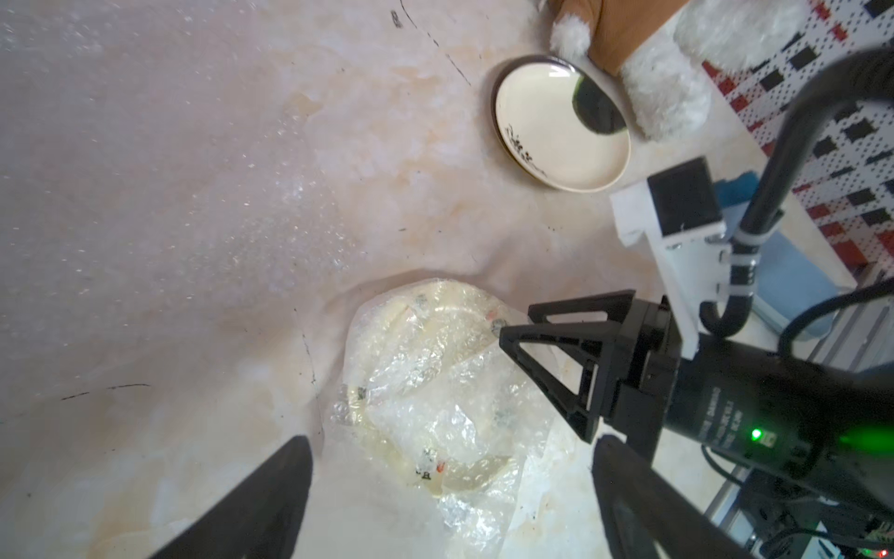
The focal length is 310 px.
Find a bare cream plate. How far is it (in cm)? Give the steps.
Pixel: (551, 135)
Opposite edges: (502, 71), (617, 180)
Size in pixels = √((617 − 502)² + (180 − 71)²) = 158 px
True size ≈ 16.1 cm
Depth = focal length × true size ÷ size in pixels = 310 × 16.1 ÷ 158 = 31.6 cm
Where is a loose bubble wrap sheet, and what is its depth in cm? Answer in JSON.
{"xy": [170, 193], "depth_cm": 24.3}
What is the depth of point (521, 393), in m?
0.274
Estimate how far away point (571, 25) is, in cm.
33.1
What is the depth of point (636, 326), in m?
0.167
